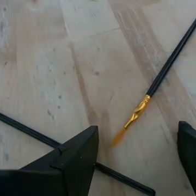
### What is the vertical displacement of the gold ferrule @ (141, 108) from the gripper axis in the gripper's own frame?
0.010 m up.

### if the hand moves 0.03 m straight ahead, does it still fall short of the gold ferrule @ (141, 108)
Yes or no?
No.

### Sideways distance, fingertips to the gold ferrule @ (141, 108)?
0.004 m to the right.

